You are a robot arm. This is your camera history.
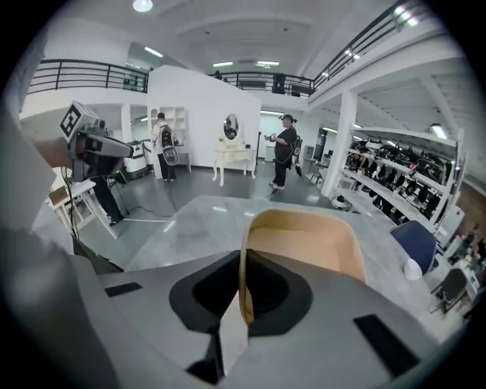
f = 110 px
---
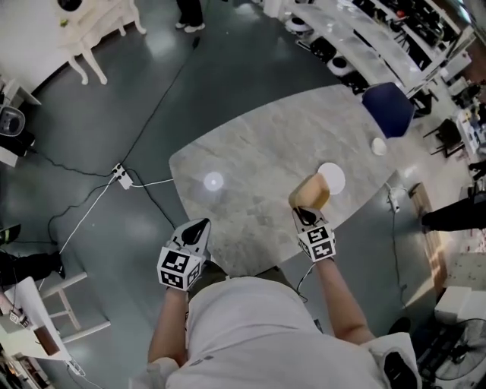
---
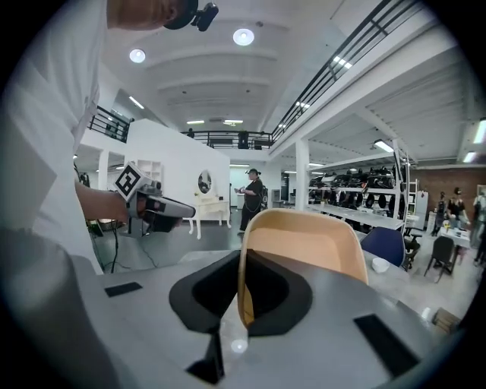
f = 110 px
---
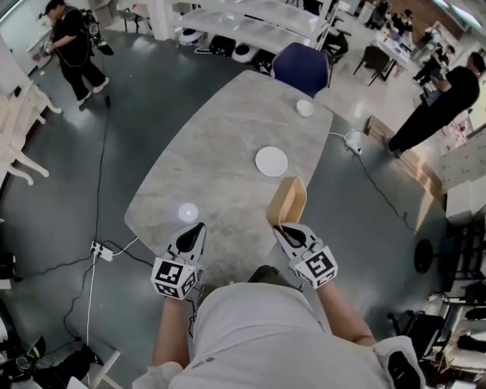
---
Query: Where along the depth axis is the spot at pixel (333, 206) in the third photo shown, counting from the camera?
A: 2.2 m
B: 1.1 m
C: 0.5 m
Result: A
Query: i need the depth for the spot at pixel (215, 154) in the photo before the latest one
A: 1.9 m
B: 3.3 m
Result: B
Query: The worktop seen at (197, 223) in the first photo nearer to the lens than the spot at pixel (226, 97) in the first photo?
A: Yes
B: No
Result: A
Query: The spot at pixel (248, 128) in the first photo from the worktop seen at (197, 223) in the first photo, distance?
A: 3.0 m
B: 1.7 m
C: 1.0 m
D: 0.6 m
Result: A
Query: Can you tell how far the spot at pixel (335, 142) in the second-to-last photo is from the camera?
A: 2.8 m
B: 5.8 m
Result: A
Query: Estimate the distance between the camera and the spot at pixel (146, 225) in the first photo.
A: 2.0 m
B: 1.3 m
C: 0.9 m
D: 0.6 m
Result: B
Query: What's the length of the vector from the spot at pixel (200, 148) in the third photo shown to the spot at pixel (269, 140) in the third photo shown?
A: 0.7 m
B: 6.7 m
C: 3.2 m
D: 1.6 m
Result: C
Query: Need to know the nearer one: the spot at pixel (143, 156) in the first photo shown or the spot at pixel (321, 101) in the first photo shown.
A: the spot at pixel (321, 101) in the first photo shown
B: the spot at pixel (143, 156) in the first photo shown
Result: A
